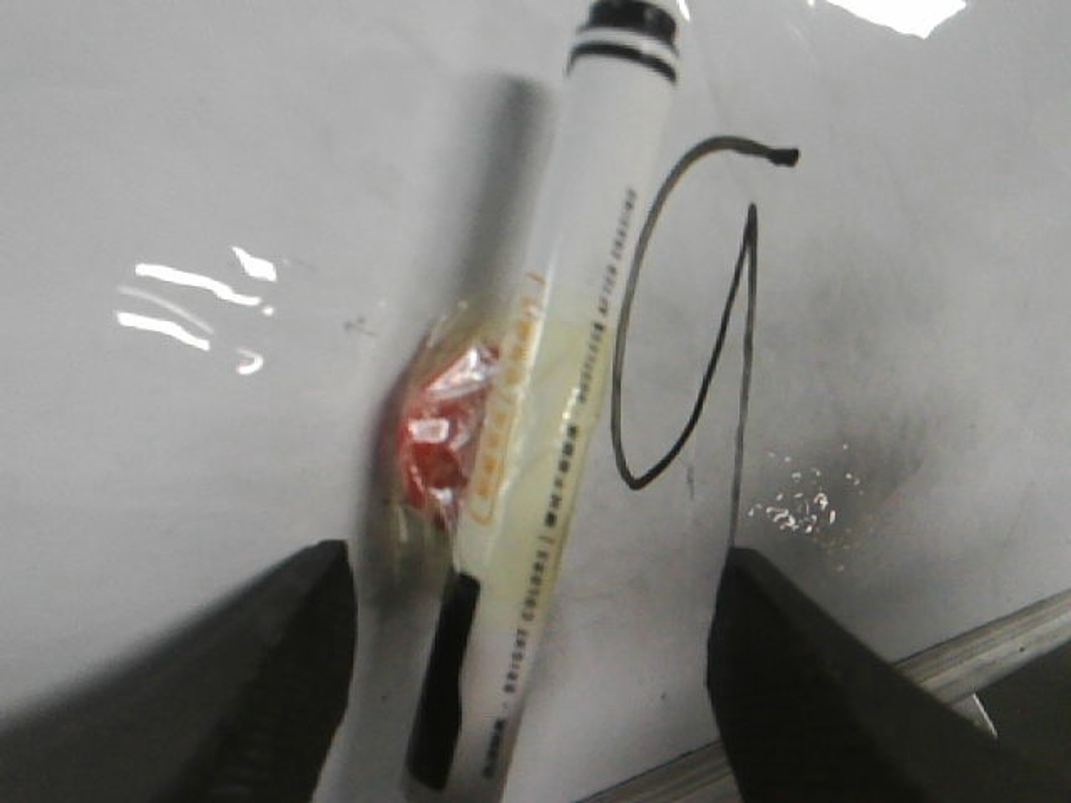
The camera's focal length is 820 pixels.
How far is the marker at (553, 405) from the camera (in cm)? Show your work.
Actual size ≈ 1.5 cm
Opposite edges: (491, 391), (597, 416)
Apparent size = √((597 − 491)² + (416 − 391)²) = 109 px
Distance = focal length × actual size / apparent size = 820 × 1.5 / 109 = 11.3 cm
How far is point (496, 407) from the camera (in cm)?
11.6
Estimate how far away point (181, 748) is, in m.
0.07
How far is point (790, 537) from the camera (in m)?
0.20
